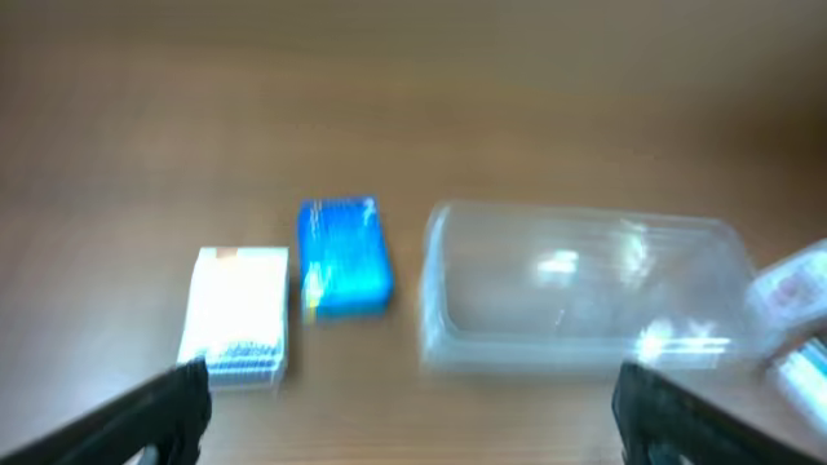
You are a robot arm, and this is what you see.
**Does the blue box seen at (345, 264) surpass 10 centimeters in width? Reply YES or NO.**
NO

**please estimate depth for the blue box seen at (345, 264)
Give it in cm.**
41.1 centimeters

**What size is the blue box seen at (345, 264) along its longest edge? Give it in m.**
0.124 meters

